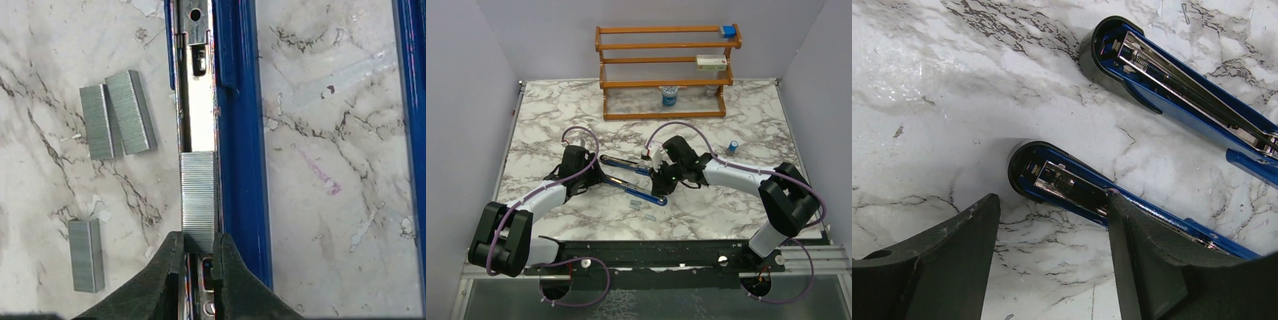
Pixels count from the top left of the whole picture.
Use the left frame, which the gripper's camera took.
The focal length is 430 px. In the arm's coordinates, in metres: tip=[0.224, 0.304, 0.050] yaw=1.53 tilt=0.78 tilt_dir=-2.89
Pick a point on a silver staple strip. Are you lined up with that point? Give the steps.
Silver staple strip: pixel (198, 200)
Where the gripper would land if lowered straight down: (223, 226)
Offset right in the image ≈ -0.002 m
Offset up in the image ≈ 0.015 m
Image right, in the arm's axes = (cos(yaw), sin(yaw)) = (cos(1.53), sin(1.53)) = (0.041, 0.999)
Image up, in the arm's axes = (-sin(yaw), cos(yaw)) = (-0.999, 0.041)
Move = offset right × image right + offset up × image up = -0.002 × (0.041, 0.999) + 0.015 × (-0.999, 0.041) = (-0.015, -0.001) m
Target = tip + move = (0.224, 0.304) + (-0.015, -0.001) = (0.209, 0.303) m
Length of the move = √((-0.015)² + (-0.001)²) = 0.015 m
Lined up (within 0.02 m)? 0.015 < 0.02, so yes
